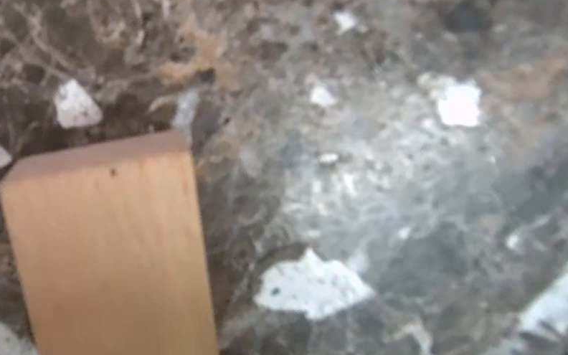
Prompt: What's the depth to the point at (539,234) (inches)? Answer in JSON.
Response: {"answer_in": 4.2}

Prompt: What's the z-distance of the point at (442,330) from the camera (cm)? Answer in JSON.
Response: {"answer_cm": 10.8}

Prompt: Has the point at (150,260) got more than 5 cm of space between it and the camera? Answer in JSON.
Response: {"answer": true}

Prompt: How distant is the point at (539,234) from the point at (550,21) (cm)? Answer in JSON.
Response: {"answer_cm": 3.5}

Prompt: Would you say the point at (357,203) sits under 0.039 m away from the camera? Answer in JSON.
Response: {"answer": false}

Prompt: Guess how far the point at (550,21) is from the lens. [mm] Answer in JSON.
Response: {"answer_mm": 95}

